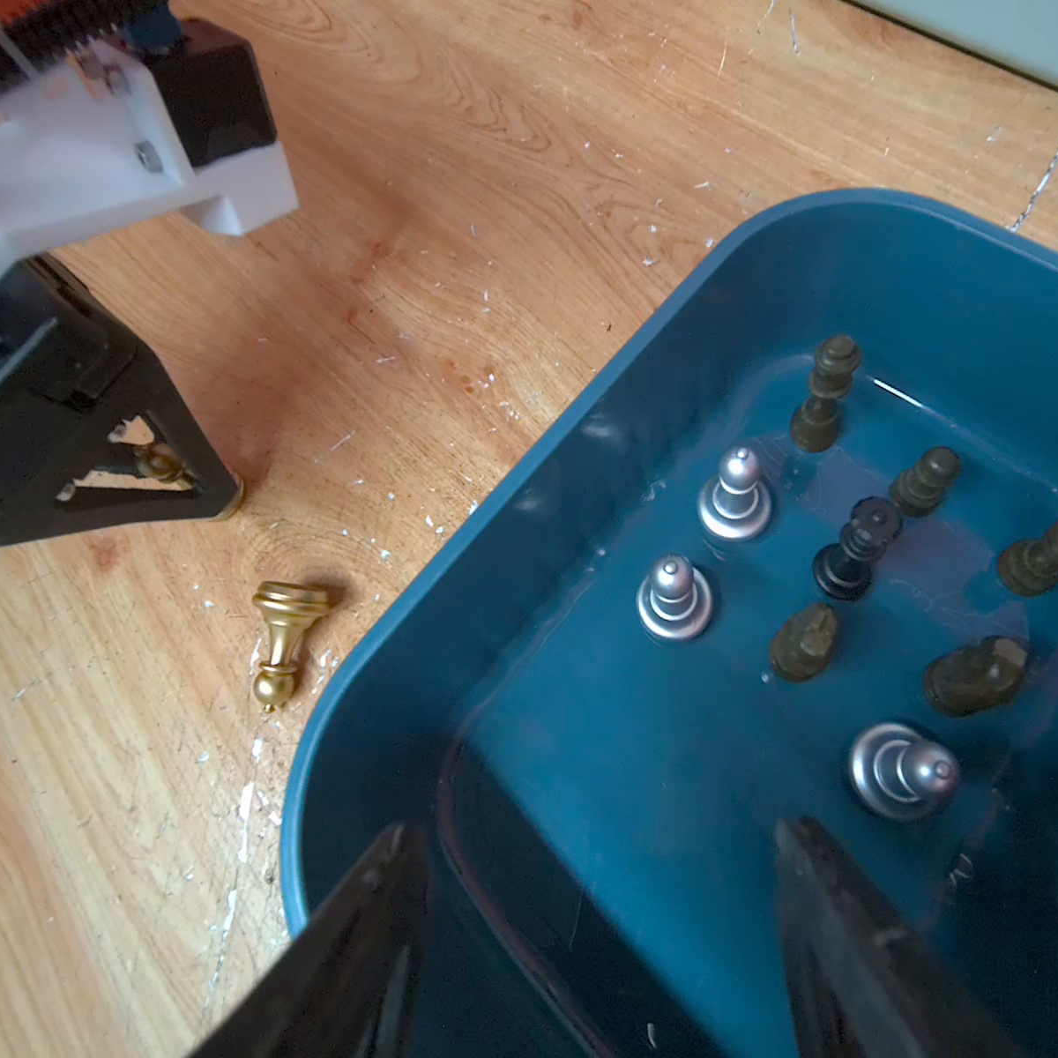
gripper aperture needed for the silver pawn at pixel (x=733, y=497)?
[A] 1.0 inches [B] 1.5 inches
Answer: [A] 1.0 inches
